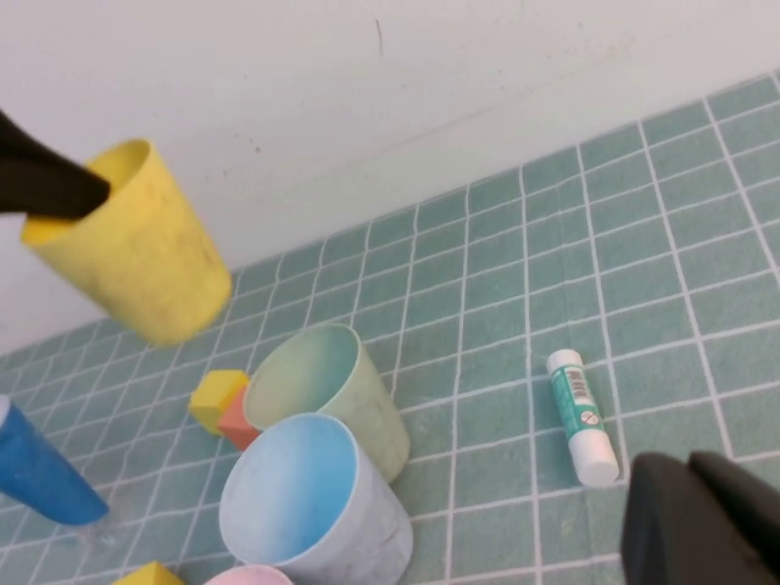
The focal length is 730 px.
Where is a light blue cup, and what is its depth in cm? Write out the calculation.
Location: (310, 511)
Endpoints: (222, 499), (396, 499)
Size in the image = 396 - 222 = 174 px
Real size ≈ 8.8 cm
Depth = focal length * real size / size in the image = 730 * 8.8 / 174 = 36.9 cm
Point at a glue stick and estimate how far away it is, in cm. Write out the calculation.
Location: (591, 451)
Endpoints: (563, 423), (598, 413)
Size in the image = sqrt((598 - 563)^2 + (423 - 413)^2) = 36 px
Real size ≈ 1.9 cm
Depth = focal length * real size / size in the image = 730 * 1.9 / 36 = 38.5 cm
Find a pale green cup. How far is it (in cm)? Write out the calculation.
Location: (321, 371)
Endpoints: (263, 362), (400, 417)
Size in the image = sqrt((400 - 263)^2 + (417 - 362)^2) = 148 px
Real size ≈ 9.0 cm
Depth = focal length * real size / size in the image = 730 * 9.0 / 148 = 44.4 cm
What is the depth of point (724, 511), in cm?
9.3
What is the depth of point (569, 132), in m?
0.598
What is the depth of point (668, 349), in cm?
41.9
